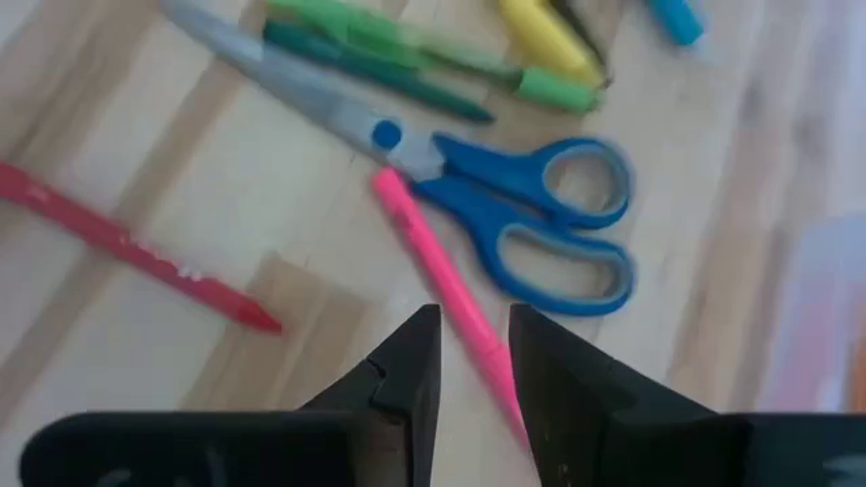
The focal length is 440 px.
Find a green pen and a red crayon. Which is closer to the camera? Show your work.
Green pen: pixel (284, 34), depth ≈ 14.5 cm
Red crayon: pixel (25, 191), depth ≈ 11.5 cm
Compare the depths: 11.5 < 14.5
Closer: red crayon
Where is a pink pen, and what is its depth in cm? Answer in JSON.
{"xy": [485, 346], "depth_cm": 15.9}
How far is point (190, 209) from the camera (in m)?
0.13
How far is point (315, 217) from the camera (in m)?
0.15
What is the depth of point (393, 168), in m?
0.16
